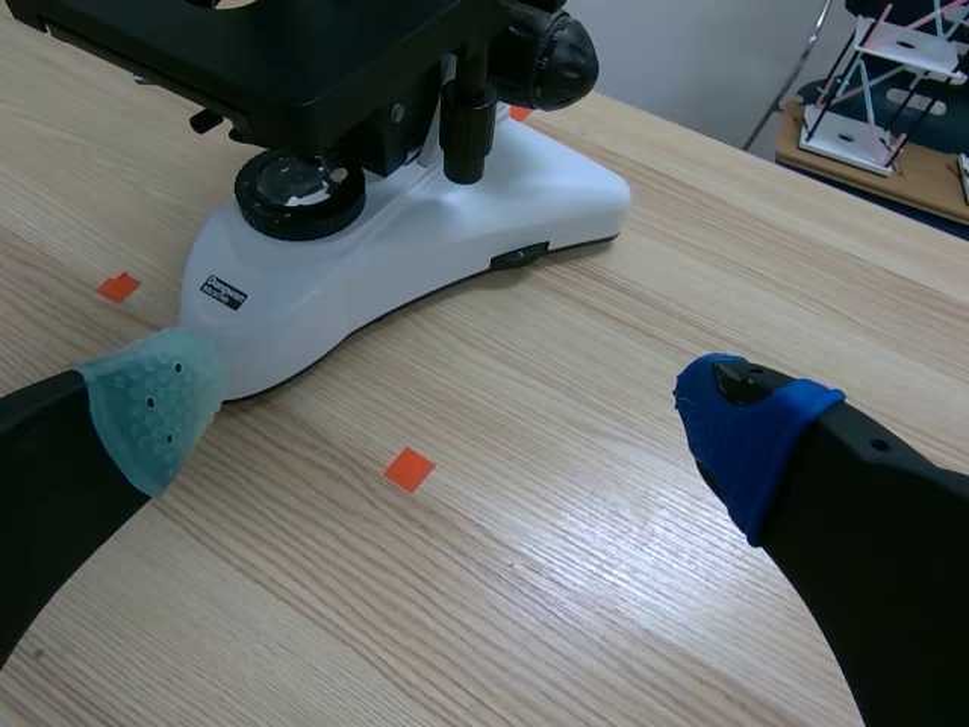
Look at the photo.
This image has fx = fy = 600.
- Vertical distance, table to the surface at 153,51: 18.2 cm
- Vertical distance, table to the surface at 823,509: 21.6 cm
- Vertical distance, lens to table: 29.1 cm
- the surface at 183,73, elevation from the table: 18.0 cm
